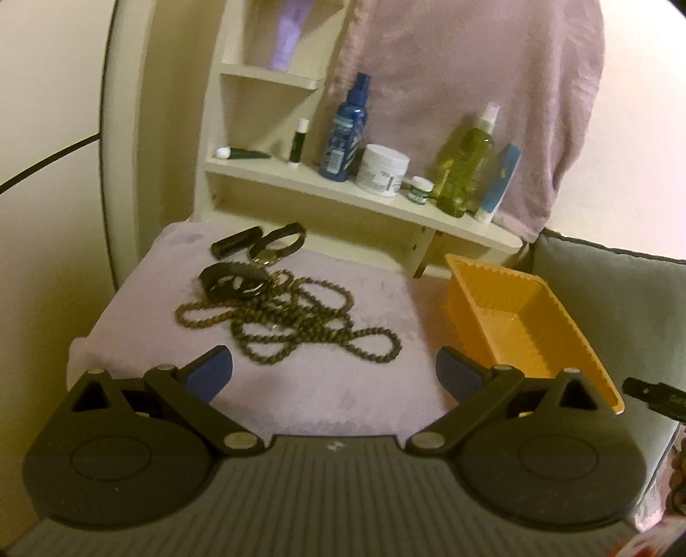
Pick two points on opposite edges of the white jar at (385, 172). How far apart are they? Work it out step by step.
True span ~ 5.8 cm
Endpoints: (360, 164), (403, 178)
Apparent span = sqrt((403 - 360)**2 + (178 - 164)**2) = 45 px
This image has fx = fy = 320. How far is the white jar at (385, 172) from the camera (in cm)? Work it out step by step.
Depth = focal length * true span / apparent span = 320 * 5.8 / 45 = 41.2 cm
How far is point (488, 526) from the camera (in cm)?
3.4
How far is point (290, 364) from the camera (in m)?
0.280
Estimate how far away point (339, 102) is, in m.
0.384
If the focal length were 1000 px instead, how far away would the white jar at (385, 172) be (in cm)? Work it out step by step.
Depth = focal length * true span / apparent span = 1000 * 5.8 / 45 = 128.9 cm
